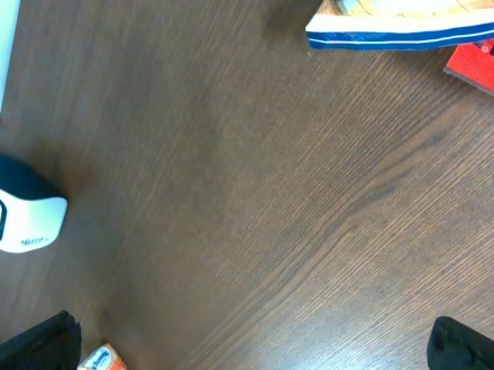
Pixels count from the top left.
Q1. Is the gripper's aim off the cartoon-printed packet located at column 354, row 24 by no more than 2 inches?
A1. no

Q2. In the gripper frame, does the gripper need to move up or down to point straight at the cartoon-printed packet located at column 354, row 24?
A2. up

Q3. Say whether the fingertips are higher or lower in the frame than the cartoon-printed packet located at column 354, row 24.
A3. lower

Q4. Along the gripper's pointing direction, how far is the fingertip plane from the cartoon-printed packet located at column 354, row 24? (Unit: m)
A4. 0.145

